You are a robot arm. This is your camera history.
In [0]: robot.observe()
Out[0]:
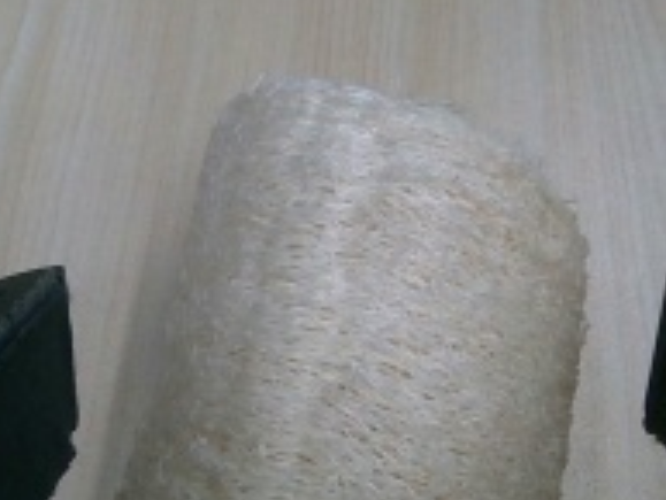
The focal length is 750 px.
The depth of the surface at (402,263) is 8.9 cm.
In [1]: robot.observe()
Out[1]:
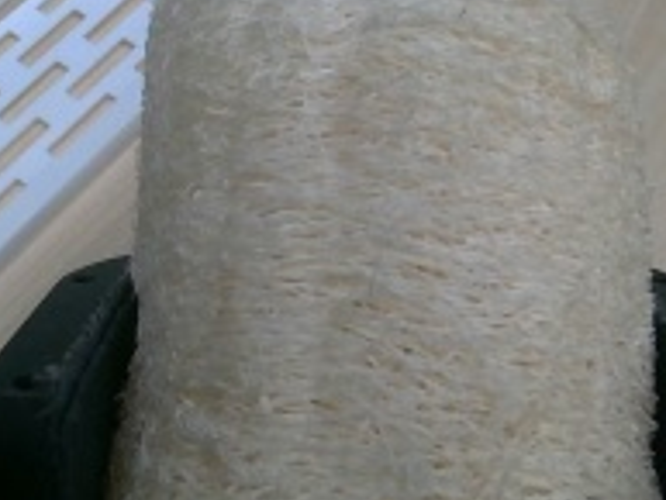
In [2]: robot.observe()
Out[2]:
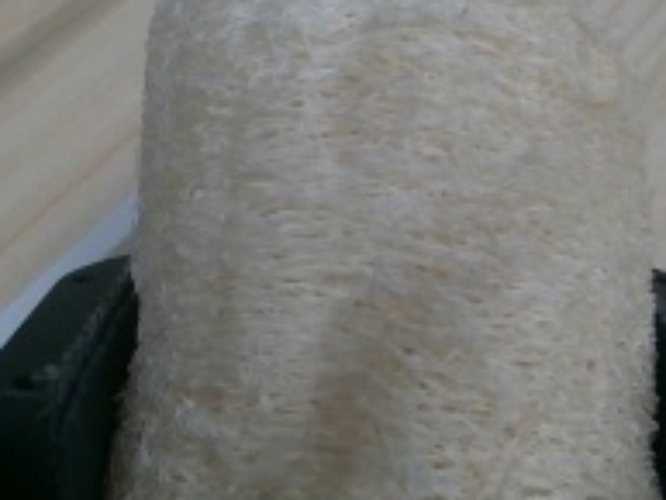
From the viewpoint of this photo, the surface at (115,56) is 17.6 cm away.
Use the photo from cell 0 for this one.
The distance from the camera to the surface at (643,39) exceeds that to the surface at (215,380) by 9.5 cm.
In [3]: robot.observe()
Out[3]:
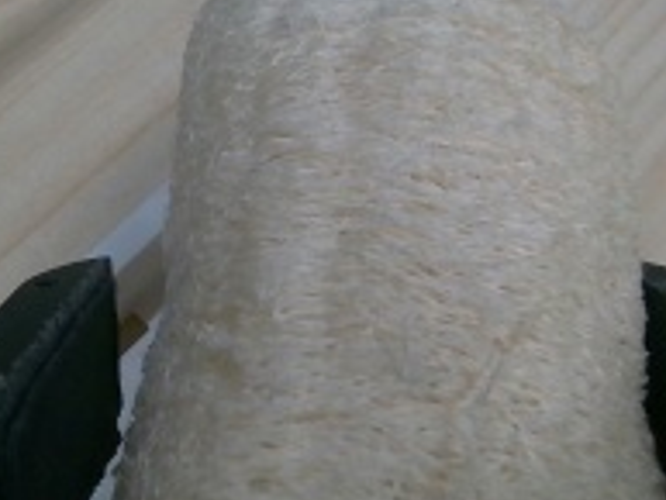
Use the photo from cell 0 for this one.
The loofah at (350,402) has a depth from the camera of 8.3 cm.
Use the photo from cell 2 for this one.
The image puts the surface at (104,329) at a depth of 7.4 cm.
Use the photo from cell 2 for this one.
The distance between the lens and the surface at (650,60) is 17.6 cm.
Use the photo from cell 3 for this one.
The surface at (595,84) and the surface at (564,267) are 2.1 cm apart.
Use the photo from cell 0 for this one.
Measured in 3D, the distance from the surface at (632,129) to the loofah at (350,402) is 11.9 cm.
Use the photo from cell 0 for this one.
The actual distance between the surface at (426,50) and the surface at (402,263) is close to 10.2 cm.
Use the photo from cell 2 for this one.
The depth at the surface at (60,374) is 6.6 cm.
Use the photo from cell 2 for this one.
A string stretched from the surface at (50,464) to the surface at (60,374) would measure 0.8 cm.
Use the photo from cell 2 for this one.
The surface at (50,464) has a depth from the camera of 6.4 cm.
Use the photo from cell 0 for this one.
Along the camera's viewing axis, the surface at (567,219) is 10.4 cm out.
